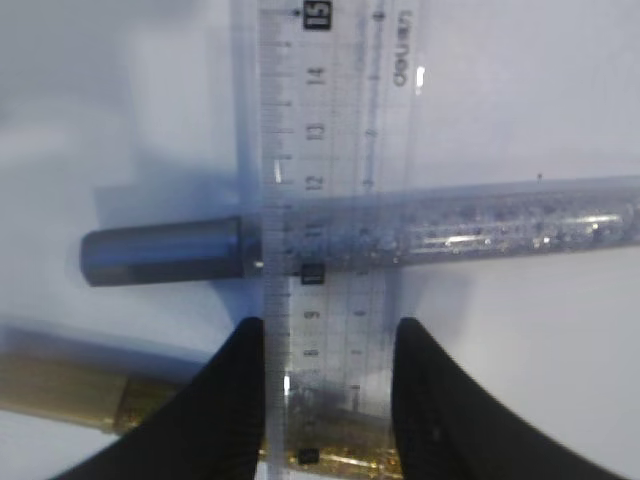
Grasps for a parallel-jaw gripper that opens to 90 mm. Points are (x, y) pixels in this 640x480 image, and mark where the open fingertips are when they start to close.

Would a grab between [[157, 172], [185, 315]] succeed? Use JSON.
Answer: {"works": true}

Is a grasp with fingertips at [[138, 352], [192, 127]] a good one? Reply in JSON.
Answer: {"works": false, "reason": "slips"}

